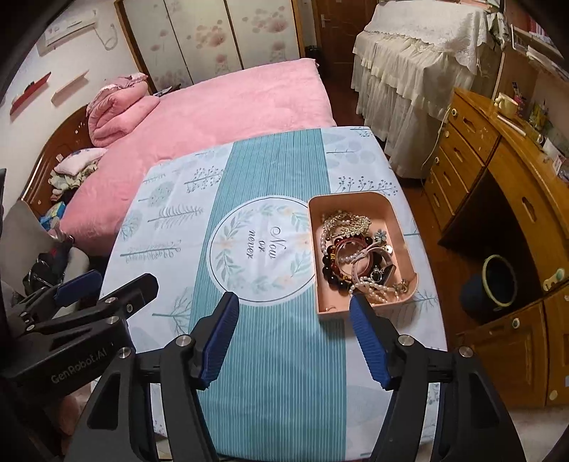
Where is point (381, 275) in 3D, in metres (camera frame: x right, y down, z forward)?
(0.121, 0.043, 0.284)

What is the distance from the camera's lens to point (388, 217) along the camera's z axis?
0.324m

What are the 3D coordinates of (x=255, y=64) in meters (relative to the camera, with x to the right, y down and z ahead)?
(-0.462, -2.168, 1.943)

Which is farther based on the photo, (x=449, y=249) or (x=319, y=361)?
(x=449, y=249)

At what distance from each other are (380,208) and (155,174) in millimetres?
611

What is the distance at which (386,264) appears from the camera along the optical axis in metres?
0.304

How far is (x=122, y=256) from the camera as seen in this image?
0.393 m

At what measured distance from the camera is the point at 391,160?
3.780ft

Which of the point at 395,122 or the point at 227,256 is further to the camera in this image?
the point at 395,122

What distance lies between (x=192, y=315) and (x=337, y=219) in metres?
0.278

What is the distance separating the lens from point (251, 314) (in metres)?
0.298

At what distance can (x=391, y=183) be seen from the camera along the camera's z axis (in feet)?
1.266

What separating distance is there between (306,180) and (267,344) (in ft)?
1.005

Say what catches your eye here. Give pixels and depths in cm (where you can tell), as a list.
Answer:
- patterned cloth [277, 355]: 26.4 cm
- pink box [389, 216]: 32.0 cm
- dark bin [498, 284]

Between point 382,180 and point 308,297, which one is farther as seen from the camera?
point 382,180

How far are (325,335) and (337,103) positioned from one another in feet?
7.490

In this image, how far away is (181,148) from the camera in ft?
2.718

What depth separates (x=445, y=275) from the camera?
0.919 m
